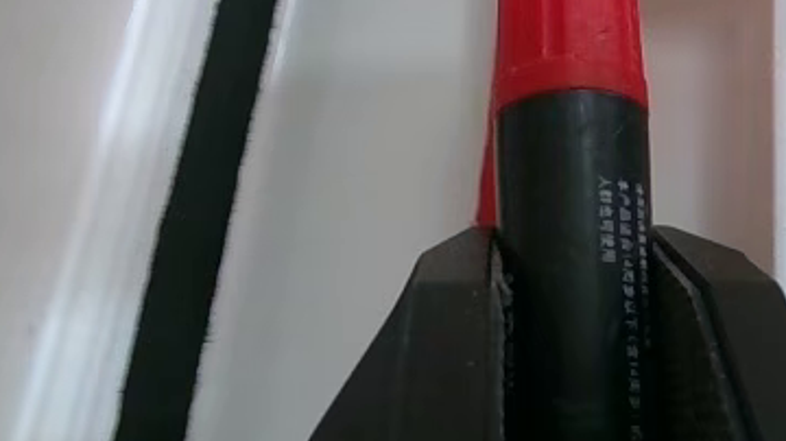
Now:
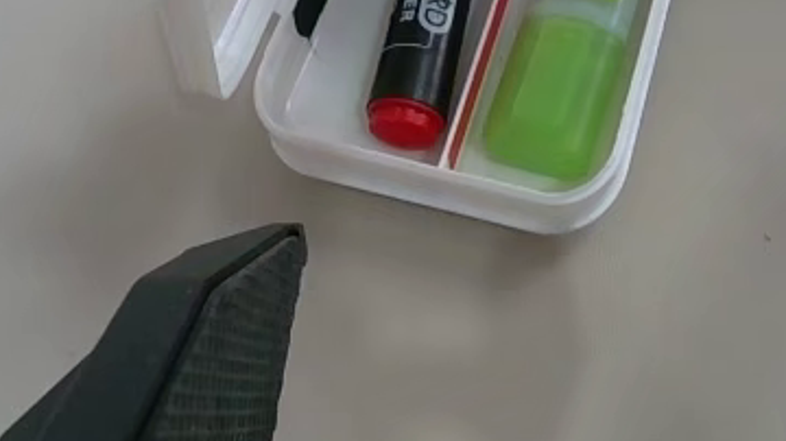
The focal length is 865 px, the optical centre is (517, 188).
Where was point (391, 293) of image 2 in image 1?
out of view
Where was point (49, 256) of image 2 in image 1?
out of view
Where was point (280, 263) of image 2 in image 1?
on the gripper
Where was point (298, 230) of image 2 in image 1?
on the gripper
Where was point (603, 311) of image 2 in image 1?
out of view
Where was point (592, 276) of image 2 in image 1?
out of view
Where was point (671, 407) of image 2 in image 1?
out of view
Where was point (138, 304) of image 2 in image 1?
on the gripper
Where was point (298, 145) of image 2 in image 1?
out of view
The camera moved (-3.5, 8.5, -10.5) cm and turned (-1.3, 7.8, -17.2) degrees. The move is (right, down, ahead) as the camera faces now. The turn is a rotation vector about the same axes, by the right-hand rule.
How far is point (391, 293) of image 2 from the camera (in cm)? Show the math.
Same point in image 1: out of view, so can't triangulate
Estimated depth ≈ 19.0 cm
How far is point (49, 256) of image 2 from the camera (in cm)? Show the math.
Same point in image 1: out of view, so can't triangulate
Estimated depth ≈ 19.6 cm
